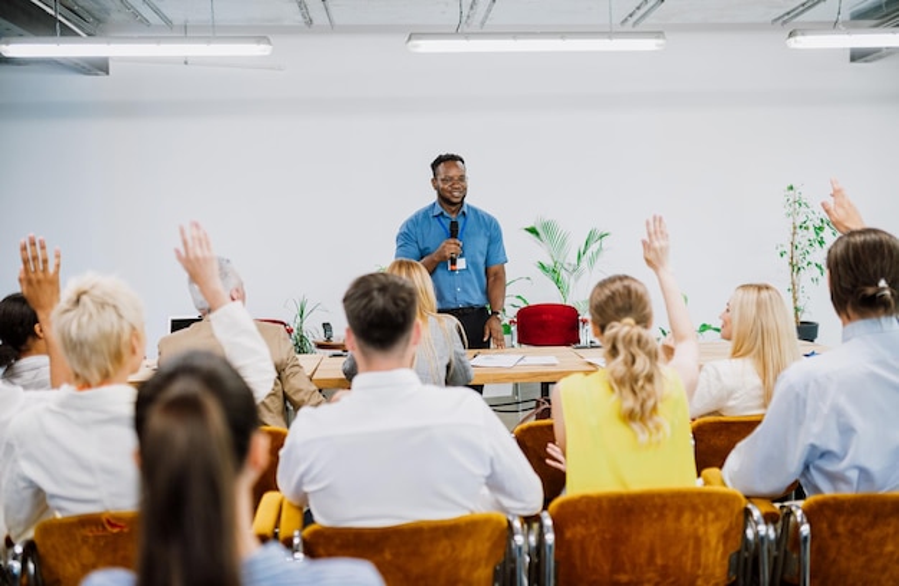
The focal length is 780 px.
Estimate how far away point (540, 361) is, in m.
4.029
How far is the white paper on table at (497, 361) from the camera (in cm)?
407.0
